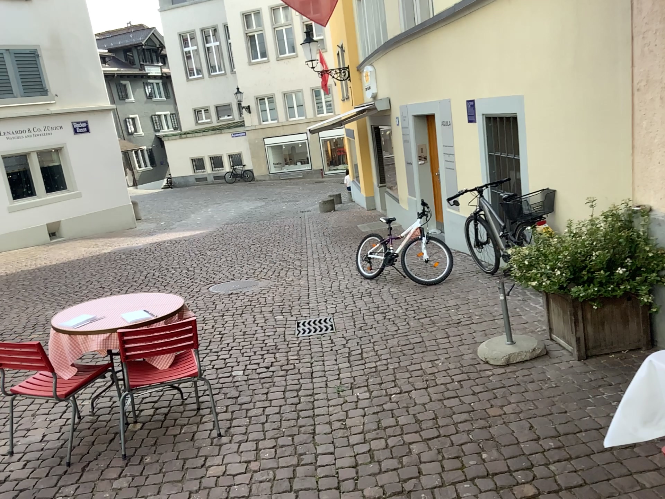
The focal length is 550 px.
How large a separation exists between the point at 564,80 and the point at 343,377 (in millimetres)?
2963

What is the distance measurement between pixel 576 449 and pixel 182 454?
207cm

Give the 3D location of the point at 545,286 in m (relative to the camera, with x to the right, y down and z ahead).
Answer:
(1.50, 0.25, 3.81)

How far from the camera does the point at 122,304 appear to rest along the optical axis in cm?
369

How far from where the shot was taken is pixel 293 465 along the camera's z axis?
291 centimetres

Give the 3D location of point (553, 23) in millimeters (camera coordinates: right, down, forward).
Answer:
(1864, -1862, 4555)

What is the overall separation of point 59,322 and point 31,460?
0.80 m

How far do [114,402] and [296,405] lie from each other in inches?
54.9

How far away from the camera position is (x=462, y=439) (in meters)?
2.89

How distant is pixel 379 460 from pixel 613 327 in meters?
1.87

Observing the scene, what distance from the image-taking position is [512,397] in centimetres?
326

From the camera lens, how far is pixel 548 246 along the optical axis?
3.99 m

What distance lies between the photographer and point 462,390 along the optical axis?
3.48 metres

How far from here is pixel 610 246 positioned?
143 inches

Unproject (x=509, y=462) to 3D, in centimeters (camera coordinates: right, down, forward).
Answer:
(86, 101, 262)

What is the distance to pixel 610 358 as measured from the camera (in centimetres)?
358

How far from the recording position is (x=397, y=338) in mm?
4668

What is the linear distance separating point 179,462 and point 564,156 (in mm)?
3792
